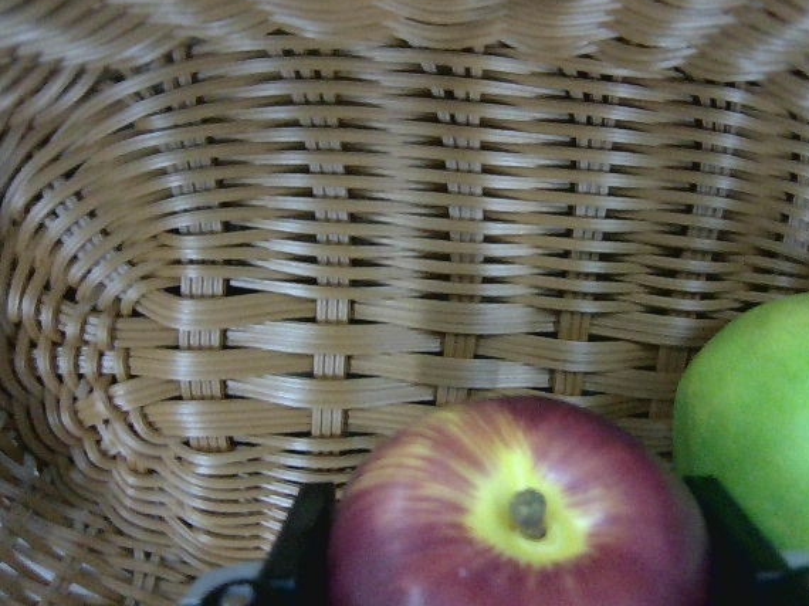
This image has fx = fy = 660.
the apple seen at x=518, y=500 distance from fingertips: 38 millimetres
